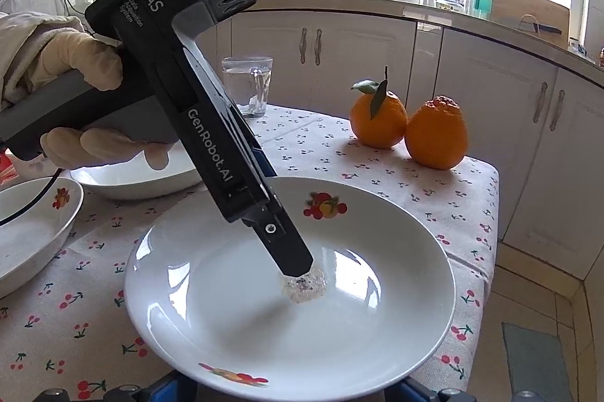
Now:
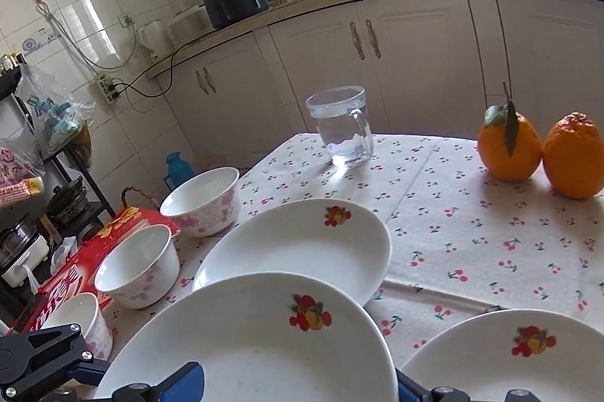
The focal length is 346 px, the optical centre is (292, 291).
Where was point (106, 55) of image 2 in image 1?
[83, 1]
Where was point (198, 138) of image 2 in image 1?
hidden
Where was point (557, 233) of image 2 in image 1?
[398, 179]
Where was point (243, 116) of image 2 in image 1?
hidden
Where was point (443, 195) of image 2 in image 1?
[305, 143]
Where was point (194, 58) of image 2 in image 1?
hidden
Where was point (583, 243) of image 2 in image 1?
[421, 189]
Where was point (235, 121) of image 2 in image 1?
hidden
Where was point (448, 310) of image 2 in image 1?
hidden
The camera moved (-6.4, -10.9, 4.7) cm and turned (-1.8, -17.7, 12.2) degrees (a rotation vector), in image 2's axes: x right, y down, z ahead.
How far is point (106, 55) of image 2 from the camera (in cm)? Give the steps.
In image 1: (83, 1)
Lens distortion: too large to triangulate
Depth ~ 126.6 cm
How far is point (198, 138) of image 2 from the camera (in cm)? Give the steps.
In image 1: hidden, so can't triangulate
Depth ~ 175.5 cm
